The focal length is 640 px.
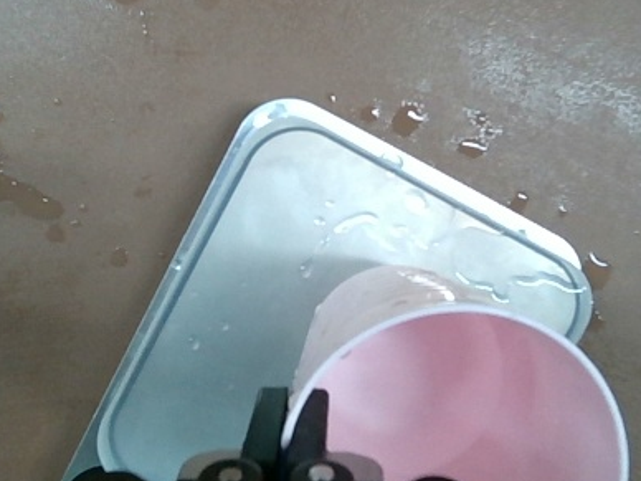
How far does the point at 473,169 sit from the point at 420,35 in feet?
0.190

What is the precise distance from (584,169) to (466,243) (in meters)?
0.077

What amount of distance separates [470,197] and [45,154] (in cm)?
16.7

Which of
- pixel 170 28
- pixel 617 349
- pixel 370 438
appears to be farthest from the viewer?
pixel 617 349

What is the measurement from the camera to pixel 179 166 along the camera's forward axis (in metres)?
0.249

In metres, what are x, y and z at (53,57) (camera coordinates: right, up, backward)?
(-0.100, 0.069, -0.238)

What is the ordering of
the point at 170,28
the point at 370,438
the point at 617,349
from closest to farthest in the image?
the point at 370,438 < the point at 170,28 < the point at 617,349

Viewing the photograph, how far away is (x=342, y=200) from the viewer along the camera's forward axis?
21.8 centimetres

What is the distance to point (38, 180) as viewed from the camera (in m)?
0.245

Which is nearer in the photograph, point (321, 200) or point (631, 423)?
point (321, 200)

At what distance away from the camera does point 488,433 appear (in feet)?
0.653

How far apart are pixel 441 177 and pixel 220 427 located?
0.127 meters

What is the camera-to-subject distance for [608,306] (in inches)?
10.81

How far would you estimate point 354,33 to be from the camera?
24.6 centimetres

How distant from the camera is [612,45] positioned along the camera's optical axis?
10.10 inches

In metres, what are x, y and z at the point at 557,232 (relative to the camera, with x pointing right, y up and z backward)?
(0.100, 0.004, -0.267)

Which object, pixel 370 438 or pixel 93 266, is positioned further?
pixel 93 266

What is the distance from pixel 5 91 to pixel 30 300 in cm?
8.0

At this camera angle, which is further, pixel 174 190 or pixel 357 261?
pixel 174 190

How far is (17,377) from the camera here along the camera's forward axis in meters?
0.256

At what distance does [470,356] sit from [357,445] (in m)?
0.047

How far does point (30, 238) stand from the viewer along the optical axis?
0.248 m

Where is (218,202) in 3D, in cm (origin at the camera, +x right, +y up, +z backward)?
(-3.4, 1.3, -21.8)
